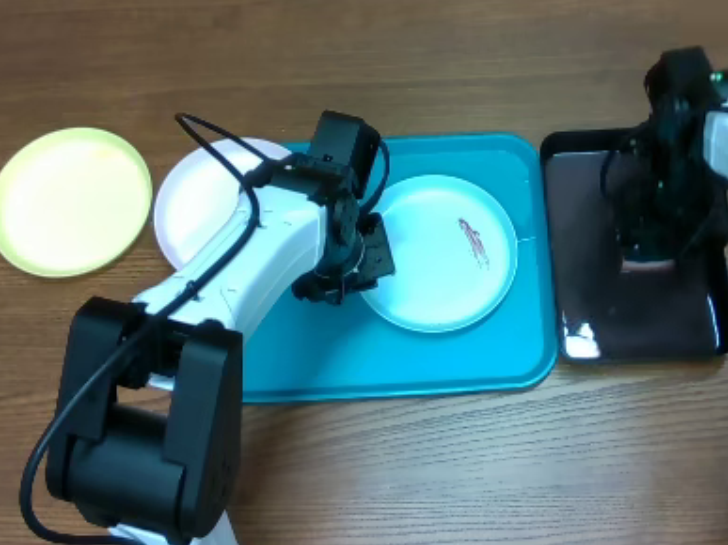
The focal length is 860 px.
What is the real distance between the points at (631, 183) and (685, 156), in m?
0.129
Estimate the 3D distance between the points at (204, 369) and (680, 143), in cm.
43.5
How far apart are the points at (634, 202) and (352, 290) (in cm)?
29.0
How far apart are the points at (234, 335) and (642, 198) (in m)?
0.497
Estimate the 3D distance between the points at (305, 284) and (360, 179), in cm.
13.5
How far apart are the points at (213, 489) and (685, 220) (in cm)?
51.4
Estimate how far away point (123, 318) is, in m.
0.476
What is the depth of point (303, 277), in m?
0.827
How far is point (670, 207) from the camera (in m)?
0.805
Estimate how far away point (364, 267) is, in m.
0.825
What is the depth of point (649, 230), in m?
0.831
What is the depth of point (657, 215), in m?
0.831
